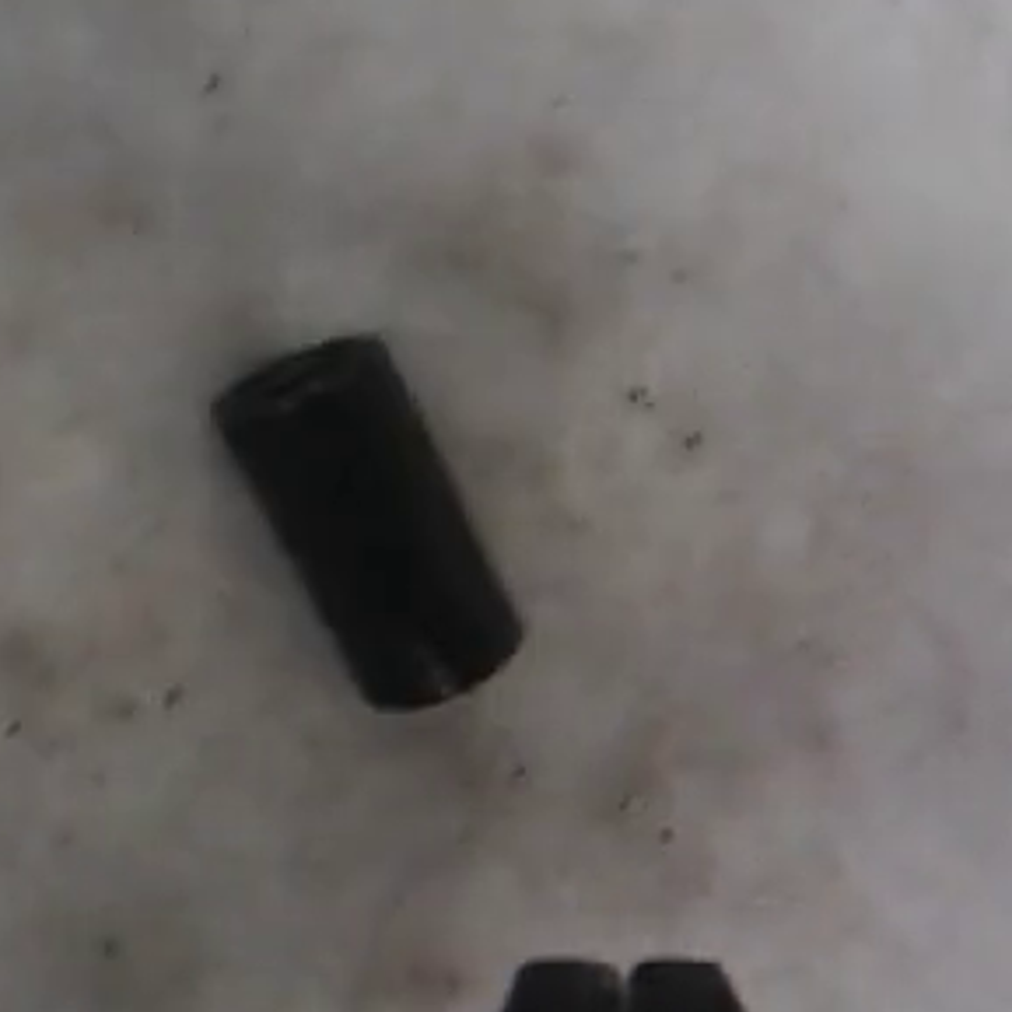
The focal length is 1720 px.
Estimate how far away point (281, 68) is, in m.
0.16
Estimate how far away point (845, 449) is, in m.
0.20
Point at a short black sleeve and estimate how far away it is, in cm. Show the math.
Location: (365, 520)
Endpoints: (284, 355), (463, 692)
Span in pixels = sqrt((463 - 284)**2 + (692 - 355)**2) = 382 px
True span ~ 3.6 cm
Distance from the camera = focal length * true span / span in pixels = 1720 * 3.6 / 382 = 16.2 cm
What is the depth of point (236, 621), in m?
0.17
